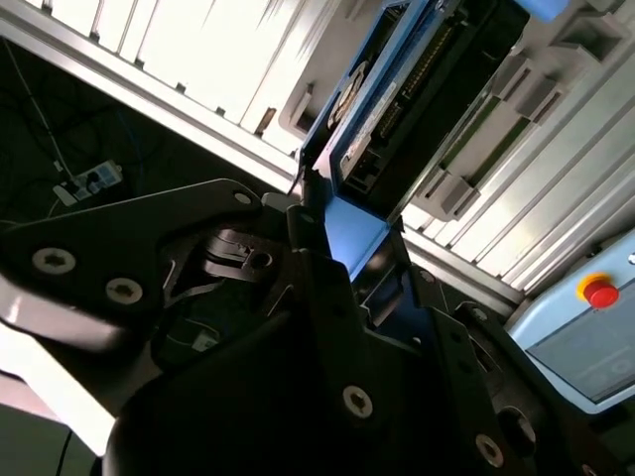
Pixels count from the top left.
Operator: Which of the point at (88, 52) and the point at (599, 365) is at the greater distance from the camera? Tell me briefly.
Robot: Farther: the point at (599, 365)
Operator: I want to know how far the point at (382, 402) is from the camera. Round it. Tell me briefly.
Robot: That's 7 cm.
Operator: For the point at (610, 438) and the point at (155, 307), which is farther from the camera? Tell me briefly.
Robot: My answer is the point at (610, 438).
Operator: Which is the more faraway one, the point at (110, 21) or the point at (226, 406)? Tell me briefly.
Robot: The point at (110, 21) sits farther back.
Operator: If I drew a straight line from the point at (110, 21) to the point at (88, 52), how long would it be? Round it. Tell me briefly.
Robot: approx 3 cm
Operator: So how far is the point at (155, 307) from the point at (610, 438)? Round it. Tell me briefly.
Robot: Roughly 252 cm.
